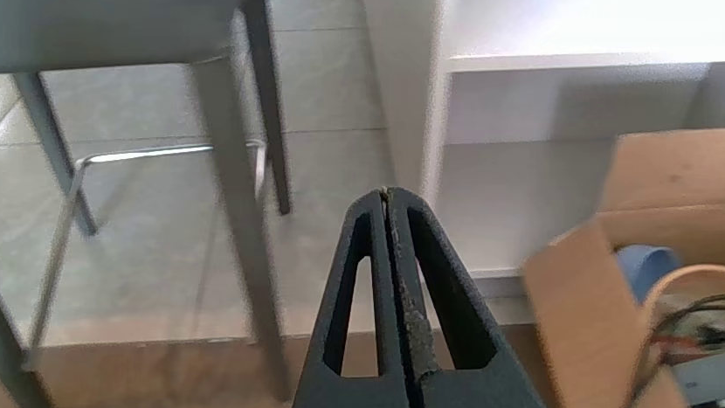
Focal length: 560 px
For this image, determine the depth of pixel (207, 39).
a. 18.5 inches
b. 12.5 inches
a.
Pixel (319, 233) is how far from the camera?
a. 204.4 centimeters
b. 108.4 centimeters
b.
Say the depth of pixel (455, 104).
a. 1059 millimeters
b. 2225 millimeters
a.
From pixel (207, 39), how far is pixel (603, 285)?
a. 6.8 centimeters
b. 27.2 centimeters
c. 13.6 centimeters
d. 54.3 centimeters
d.
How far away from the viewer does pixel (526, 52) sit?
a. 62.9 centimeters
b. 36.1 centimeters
a.
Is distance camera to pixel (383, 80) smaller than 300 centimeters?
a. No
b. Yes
b.
